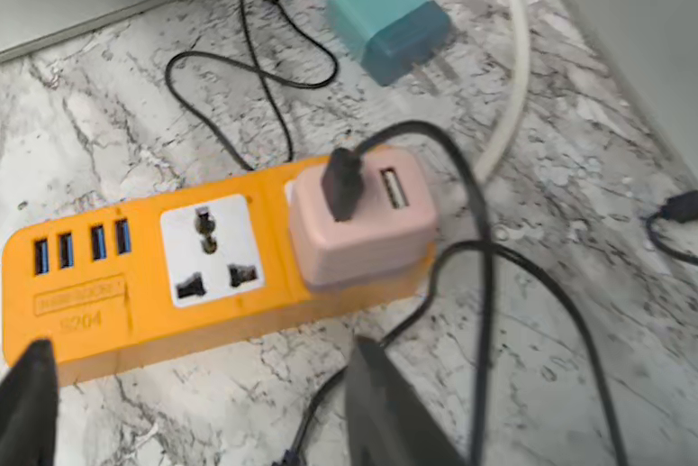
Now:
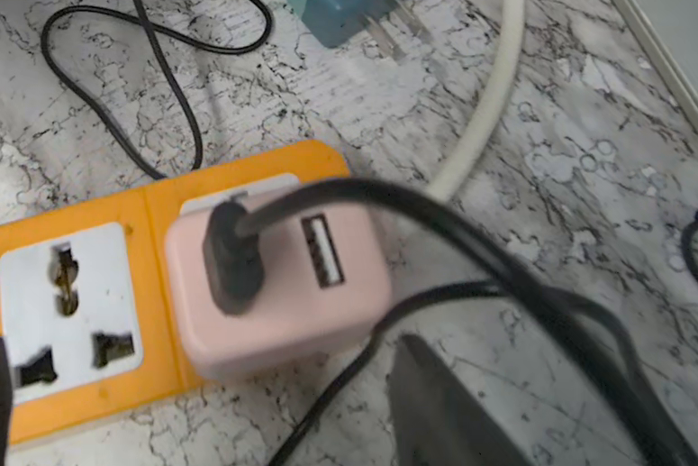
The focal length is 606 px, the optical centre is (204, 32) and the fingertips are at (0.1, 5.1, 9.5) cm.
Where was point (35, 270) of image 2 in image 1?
[185, 224]
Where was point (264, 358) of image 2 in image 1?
[360, 252]
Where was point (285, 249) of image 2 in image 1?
[370, 186]
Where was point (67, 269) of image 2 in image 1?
[207, 225]
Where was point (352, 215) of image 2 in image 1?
[411, 168]
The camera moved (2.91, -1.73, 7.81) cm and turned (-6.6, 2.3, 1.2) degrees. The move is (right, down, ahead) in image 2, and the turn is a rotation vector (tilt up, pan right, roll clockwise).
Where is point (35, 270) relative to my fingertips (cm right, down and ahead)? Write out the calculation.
In image 1: (185, 224)
Lens distortion: small
Corrected for the turn = (185, 224) rotated by (6.6, -2.3, -1.2) degrees = (165, 150)
Disparity in x = 165 − 35 = 130 px
Pixels from centre = 165 − 204 = -39 px
Depth = (focal length × move right − pixels from centre × move ahead) / disparity = (606 × 2.91 − (-39) × 7.81) / 130 = (1763.46 − (-304.59)) / 130 = 2068.05 / 130 = 15.9 cm
Right of the camera ≈ -4.4 cm
Down from the camera ≈ 5.8 cm
From the fingertips = (right, down, depth) − fingertips = (-4.4, 5.8, 15.9) − (0.1, 5.1, 9.5) = (-4.5, 0.7, 6.4) cm
Between the fingers? no
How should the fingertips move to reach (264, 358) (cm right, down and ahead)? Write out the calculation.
In image 1: (360, 252)
Lens distortion: small
Corrected for the turn = (360, 252) rotated by (6.6, -2.3, -1.2) degrees = (333, 171)
Disparity in y = 171 − 358 = -187 px
Pixels from centre = 171 − 32 = 139 px
Depth = (focal length × move down − pixels from centre × move ahead) / disparity = (606 × (-1.73) − 139 × 7.81) / (-187) = (-1048.38 − 1085.59) / (-187) = -2133.97 / (-187) = 11.4 cm
Right of the camera ≈ 1.1 cm
Down from the camera ≈ 5.7 cm
From the fingertips = (right, down, depth) − fingertips = (1.1, 5.7, 11.4) − (0.1, 5.1, 9.5) = (1.0, 0.6, 1.9) cm
Between the fingers? maybe
